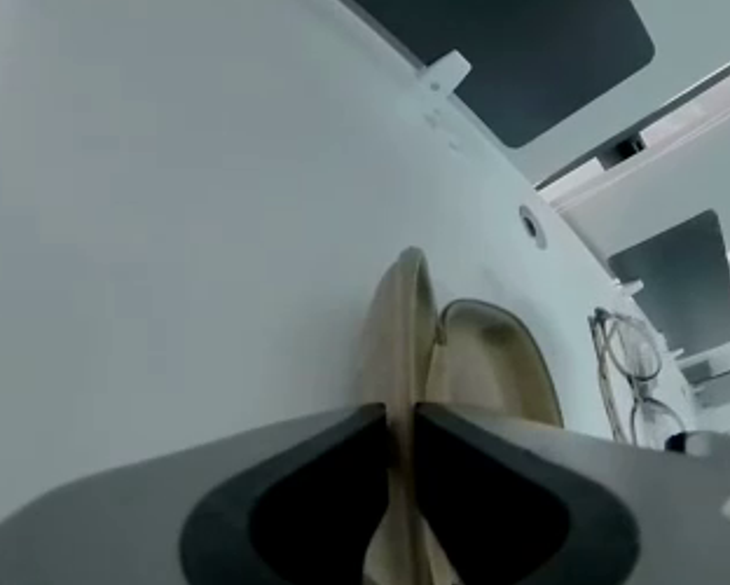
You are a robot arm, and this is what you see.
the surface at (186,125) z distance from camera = 164 millimetres
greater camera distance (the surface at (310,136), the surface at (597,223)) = the surface at (597,223)
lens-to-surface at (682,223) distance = 490 millimetres
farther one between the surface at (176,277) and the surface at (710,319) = the surface at (710,319)
